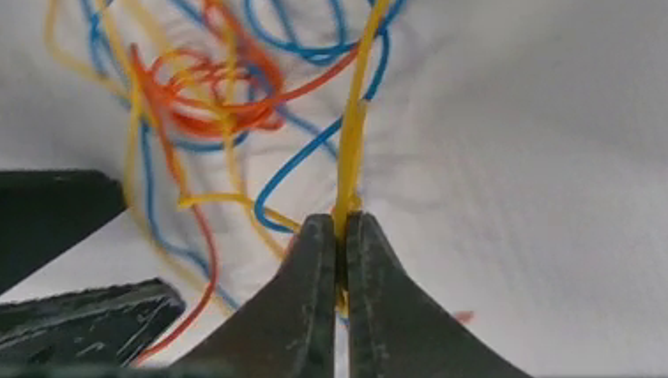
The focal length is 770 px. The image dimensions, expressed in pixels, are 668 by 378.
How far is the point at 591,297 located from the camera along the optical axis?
7.39 inches

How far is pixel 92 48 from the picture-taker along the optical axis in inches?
9.10

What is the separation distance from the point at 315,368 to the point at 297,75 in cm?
13.0

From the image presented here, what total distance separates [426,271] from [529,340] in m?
0.032

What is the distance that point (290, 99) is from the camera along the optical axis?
0.205m

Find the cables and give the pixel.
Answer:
(211,89)

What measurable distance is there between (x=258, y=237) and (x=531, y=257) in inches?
3.27

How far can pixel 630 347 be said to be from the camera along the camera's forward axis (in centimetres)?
18.9

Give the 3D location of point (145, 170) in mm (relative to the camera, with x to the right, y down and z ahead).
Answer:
(-59, -6, 243)

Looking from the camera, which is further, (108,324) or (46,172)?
(46,172)

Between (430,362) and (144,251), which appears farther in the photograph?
(144,251)

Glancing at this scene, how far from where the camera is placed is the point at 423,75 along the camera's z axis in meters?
0.183

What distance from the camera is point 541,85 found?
0.558ft

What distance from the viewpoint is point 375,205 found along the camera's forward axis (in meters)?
0.207

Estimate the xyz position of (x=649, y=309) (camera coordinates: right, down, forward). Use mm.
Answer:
(75, 29, 182)

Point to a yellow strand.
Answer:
[352, 133]

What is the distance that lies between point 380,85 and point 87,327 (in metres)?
0.096

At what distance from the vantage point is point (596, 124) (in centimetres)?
16.8

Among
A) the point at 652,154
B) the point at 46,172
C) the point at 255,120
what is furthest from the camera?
the point at 46,172
